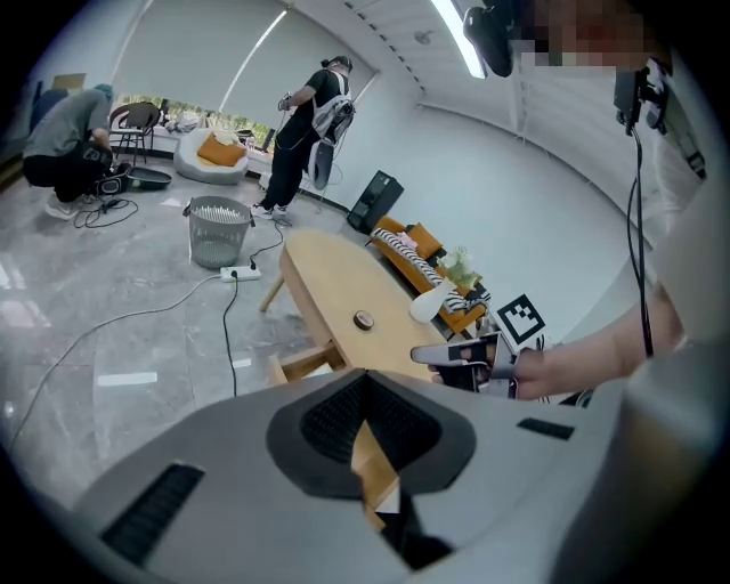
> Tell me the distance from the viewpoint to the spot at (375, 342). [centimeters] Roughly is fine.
The spot at (375, 342) sits about 44 cm away.
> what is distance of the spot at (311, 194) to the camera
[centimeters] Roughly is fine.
Somewhere near 290 cm.
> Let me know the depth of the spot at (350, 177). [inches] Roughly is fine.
I'd estimate 119 in.
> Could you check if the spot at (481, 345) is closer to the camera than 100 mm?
No
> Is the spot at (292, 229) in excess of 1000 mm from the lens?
Yes
